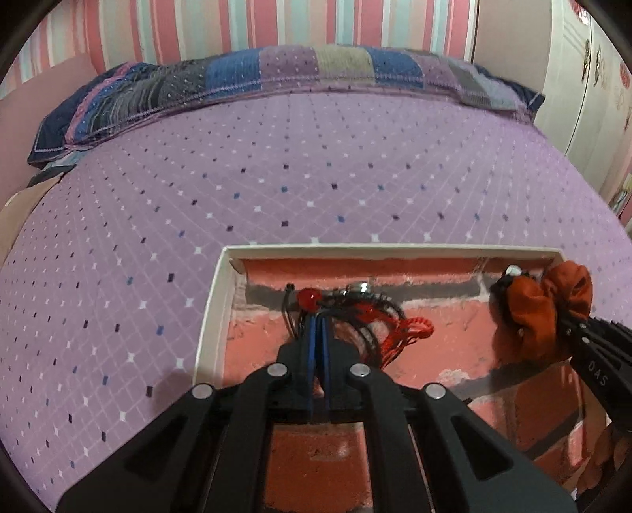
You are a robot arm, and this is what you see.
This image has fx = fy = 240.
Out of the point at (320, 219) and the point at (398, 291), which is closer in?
point at (398, 291)
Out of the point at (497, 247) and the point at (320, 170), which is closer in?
point at (497, 247)
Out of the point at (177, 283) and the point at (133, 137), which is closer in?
point at (177, 283)
